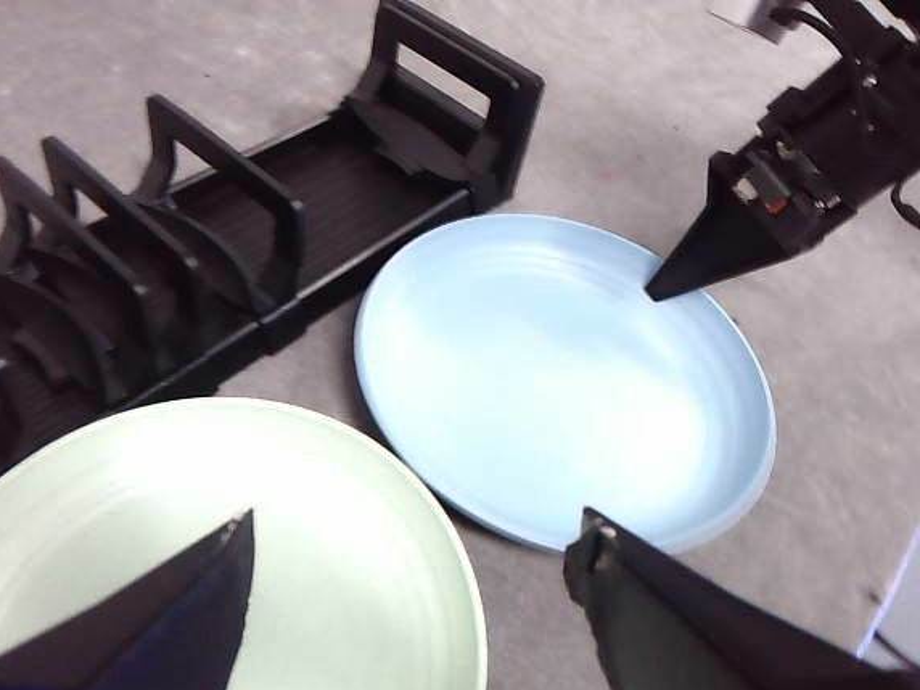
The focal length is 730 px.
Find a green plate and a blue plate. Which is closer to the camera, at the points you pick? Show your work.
Green plate: at (361, 671), depth: about 27.6 cm
Blue plate: at (542, 393), depth: about 36.7 cm
Comparison: 27.6 < 36.7
Closer to the camera: green plate
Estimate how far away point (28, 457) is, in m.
0.28
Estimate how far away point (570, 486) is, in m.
0.34
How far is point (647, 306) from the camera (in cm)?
40.2
